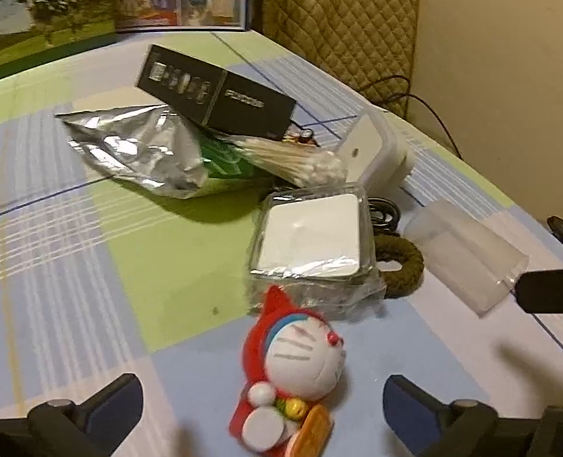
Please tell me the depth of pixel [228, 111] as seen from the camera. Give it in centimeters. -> about 31.1 centimeters
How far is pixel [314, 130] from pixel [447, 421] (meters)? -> about 0.342 meters
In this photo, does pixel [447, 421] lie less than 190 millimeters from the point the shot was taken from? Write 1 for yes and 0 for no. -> 1
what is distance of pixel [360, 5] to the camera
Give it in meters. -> about 0.812 meters
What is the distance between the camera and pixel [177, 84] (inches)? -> about 13.0 inches
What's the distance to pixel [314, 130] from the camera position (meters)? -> about 0.408 meters
